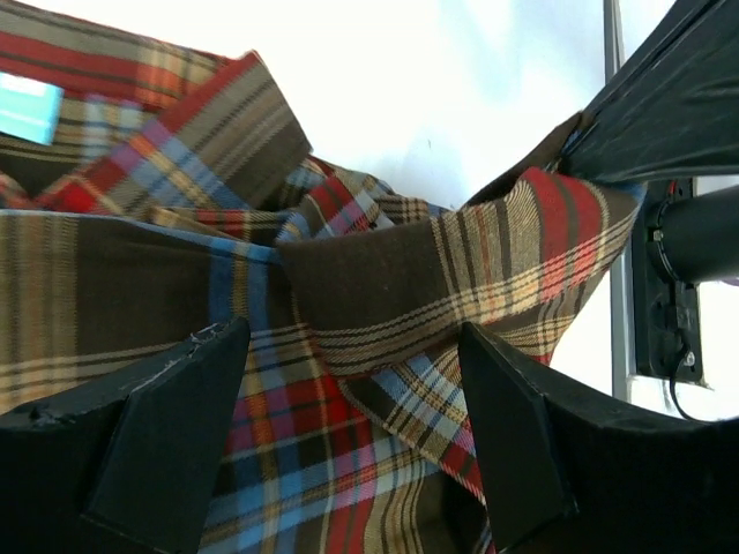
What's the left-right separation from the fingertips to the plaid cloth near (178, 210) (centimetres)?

6.1 left

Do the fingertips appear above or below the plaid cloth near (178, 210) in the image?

below

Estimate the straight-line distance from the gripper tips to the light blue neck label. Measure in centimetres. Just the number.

13.4

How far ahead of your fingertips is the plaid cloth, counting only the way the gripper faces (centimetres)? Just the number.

3.7

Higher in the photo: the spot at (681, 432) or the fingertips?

the fingertips

